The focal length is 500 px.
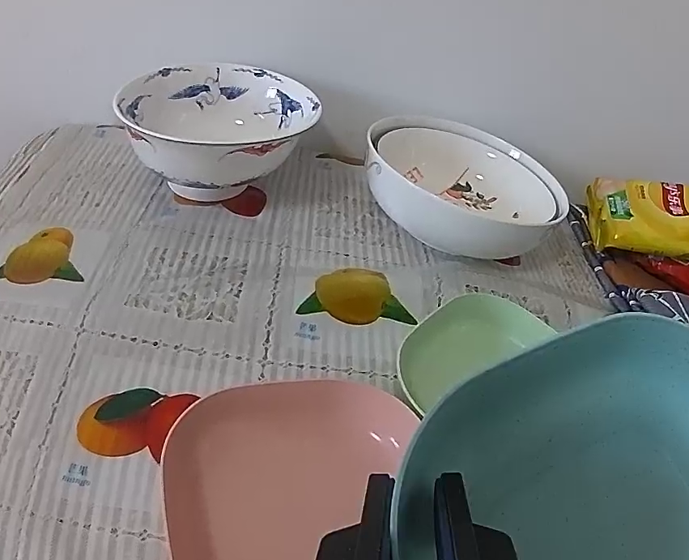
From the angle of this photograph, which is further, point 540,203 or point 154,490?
point 540,203

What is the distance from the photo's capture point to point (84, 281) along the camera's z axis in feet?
1.061

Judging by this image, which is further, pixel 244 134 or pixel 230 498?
pixel 244 134

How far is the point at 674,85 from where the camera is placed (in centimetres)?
48.8

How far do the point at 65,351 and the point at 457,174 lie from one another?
40.7 centimetres

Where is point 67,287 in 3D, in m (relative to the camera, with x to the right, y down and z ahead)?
(-0.198, -0.002, 0.317)

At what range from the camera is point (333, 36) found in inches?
18.54

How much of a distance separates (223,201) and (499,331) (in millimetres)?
257

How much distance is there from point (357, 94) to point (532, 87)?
194 mm

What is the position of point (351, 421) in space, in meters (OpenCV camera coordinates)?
(0.003, 0.078, 0.268)

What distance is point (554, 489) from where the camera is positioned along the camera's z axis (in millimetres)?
126

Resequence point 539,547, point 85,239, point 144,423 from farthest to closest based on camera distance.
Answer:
point 85,239
point 144,423
point 539,547

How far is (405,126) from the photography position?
1.612 ft

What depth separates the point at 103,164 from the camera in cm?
43.7

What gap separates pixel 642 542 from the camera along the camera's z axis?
116mm

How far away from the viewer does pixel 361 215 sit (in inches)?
17.94

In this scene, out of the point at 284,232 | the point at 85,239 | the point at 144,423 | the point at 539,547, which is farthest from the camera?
the point at 284,232

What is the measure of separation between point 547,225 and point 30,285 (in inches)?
15.81

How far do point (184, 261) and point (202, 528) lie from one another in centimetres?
20.4

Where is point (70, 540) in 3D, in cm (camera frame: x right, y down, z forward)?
(-14.2, 12.0, 19.6)

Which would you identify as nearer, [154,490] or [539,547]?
[539,547]

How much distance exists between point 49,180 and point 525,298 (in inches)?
17.49

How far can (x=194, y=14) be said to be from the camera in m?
0.444
